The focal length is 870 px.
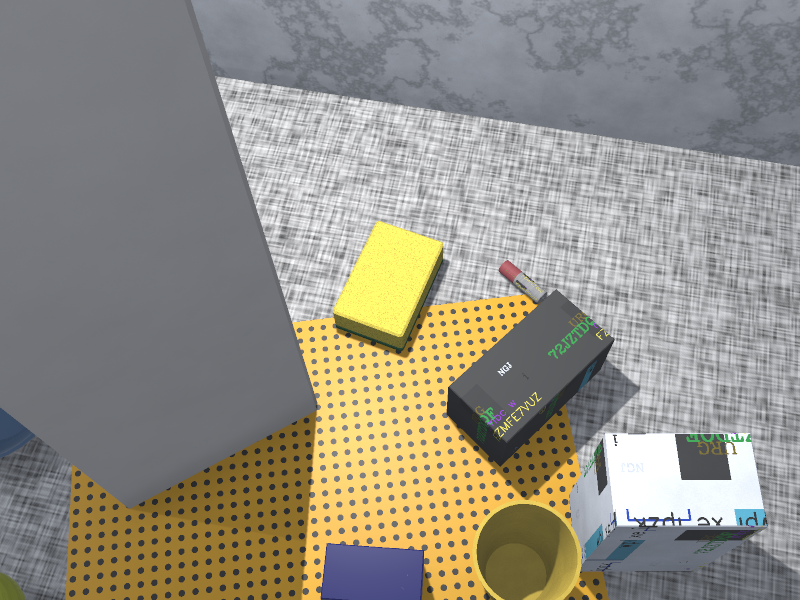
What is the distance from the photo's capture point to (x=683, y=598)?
0.70 meters

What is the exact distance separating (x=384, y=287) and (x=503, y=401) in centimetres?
16.3

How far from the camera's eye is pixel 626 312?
0.81 meters

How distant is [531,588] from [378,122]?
496mm

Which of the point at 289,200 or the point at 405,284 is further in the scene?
the point at 289,200

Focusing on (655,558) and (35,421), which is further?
(655,558)

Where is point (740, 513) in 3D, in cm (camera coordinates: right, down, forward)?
(22.1, 13.9, 56.2)

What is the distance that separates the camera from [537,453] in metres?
0.75

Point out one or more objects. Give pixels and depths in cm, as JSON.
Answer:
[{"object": "battery", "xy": [522, 281], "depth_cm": 81.6}, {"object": "box", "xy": [666, 501], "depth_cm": 56.7}]

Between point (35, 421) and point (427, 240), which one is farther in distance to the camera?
point (427, 240)

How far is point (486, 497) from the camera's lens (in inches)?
29.05

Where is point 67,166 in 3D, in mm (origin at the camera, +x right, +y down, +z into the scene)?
(-149, -60, 387)

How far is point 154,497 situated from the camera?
745 millimetres

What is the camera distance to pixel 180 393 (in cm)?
61.8

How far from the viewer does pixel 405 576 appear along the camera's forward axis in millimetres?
652

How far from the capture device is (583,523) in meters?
0.67

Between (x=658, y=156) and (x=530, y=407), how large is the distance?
0.34 metres

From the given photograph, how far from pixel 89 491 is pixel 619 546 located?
44.5cm
